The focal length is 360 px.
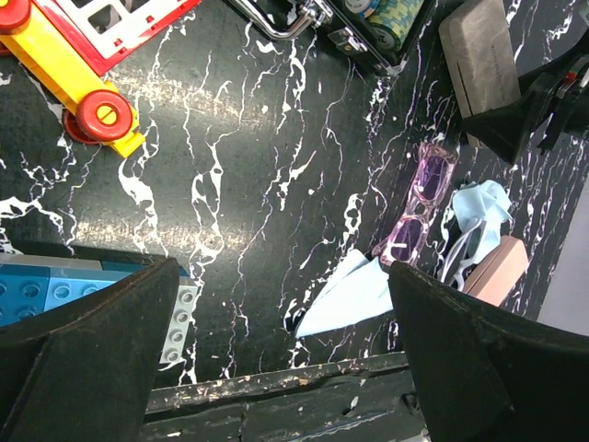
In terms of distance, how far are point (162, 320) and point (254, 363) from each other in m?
0.261

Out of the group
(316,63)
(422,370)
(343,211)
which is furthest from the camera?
(343,211)

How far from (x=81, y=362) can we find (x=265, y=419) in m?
0.374

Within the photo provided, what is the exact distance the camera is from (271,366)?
0.381m

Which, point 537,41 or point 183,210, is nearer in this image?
point 183,210

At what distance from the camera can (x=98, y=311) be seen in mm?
88

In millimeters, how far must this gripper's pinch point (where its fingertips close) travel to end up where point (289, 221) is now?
197

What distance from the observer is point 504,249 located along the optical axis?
53.8 centimetres

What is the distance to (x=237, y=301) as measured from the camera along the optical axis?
338 mm

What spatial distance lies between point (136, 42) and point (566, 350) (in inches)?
9.26

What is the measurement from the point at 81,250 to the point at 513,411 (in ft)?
0.883

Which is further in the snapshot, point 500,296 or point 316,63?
point 500,296

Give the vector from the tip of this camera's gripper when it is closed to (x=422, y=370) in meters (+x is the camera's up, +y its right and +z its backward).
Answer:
(-0.028, 0.044, 0.037)

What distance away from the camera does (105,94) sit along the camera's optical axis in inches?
7.48

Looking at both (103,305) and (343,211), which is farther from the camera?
(343,211)

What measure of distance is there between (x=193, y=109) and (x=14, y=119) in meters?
0.113

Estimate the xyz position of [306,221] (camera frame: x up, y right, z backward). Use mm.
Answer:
(2, 18, -355)

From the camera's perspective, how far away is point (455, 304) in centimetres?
9.4

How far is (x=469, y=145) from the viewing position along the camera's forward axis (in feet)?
1.516

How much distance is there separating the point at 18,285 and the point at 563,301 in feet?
2.857

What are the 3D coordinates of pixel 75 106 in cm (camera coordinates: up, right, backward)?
(6.6, -11.9, -20.0)

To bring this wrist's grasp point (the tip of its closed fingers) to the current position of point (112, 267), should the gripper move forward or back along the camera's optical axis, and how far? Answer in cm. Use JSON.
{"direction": "forward", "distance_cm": 10.9}

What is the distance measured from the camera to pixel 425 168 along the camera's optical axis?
0.422m

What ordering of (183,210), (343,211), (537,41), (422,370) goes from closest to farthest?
1. (422,370)
2. (183,210)
3. (343,211)
4. (537,41)

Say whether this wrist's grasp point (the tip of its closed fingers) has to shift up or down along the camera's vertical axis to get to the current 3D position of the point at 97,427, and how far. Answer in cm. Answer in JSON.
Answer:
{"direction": "down", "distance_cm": 3.1}

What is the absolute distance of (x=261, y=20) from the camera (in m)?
0.274

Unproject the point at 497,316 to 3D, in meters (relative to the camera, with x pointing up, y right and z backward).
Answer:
(-0.023, 0.051, -0.087)
